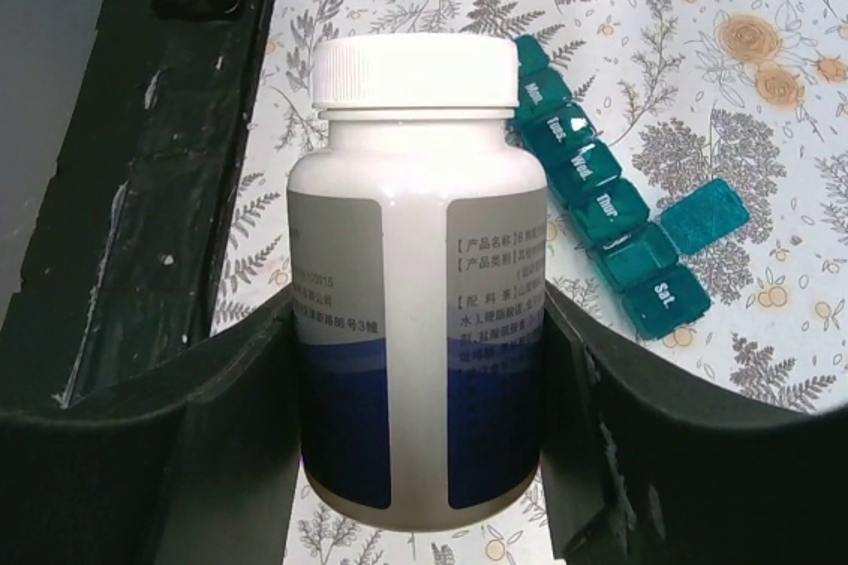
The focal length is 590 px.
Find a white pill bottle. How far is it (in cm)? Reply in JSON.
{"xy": [420, 298], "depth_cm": 9.4}
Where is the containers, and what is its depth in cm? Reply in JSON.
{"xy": [607, 209], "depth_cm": 33.0}
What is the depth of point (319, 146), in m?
0.386
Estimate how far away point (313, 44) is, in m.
0.419
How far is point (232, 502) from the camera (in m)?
0.083
